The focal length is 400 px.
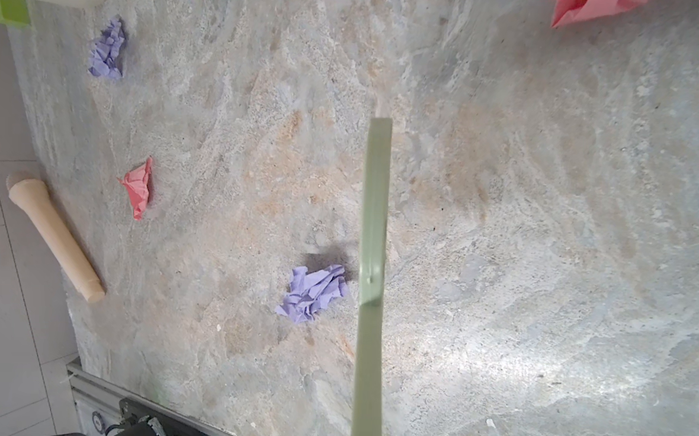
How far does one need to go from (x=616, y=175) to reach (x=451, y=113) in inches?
4.00

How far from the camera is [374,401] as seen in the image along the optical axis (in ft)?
0.30

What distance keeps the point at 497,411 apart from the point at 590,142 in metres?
0.17

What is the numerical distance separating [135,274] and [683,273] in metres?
0.57

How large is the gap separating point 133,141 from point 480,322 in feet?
1.45

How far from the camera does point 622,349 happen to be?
0.732 feet

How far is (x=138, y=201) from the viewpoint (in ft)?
1.56

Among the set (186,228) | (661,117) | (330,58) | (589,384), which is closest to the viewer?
(661,117)

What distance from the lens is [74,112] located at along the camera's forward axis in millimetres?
568

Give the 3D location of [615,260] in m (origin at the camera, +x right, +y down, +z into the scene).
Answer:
(0.150, 0.024, 0.223)

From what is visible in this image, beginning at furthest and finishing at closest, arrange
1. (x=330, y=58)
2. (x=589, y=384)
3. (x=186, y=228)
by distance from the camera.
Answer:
1. (x=186, y=228)
2. (x=330, y=58)
3. (x=589, y=384)

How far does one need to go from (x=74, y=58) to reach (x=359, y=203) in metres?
0.46

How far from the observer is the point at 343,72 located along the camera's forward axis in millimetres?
314

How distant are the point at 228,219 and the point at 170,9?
0.20m

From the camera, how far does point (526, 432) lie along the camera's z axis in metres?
0.26

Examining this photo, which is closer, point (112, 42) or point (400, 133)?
point (400, 133)

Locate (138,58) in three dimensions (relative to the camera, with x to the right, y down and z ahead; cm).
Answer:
(-23.1, -15.9, 46.4)

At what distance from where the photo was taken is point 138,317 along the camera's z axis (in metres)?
0.55

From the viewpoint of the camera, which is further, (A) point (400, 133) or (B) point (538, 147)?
(A) point (400, 133)

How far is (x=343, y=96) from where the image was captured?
1.038 ft

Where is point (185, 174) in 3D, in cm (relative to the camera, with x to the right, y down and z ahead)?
(-17.8, -4.0, 44.2)

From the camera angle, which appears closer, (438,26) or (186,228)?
(438,26)

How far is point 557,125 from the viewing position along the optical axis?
0.773 feet
